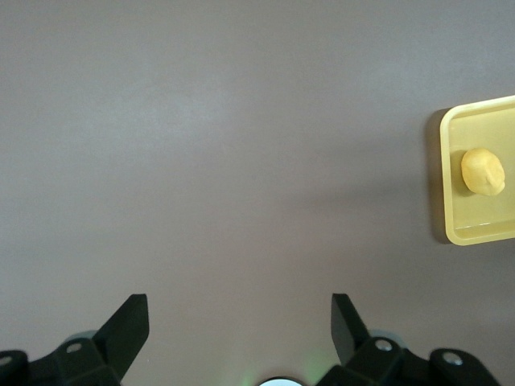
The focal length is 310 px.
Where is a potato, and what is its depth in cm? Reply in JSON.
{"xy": [484, 170], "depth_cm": 53.6}
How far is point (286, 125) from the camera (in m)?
0.580
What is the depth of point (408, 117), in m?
0.567
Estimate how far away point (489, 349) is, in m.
0.654
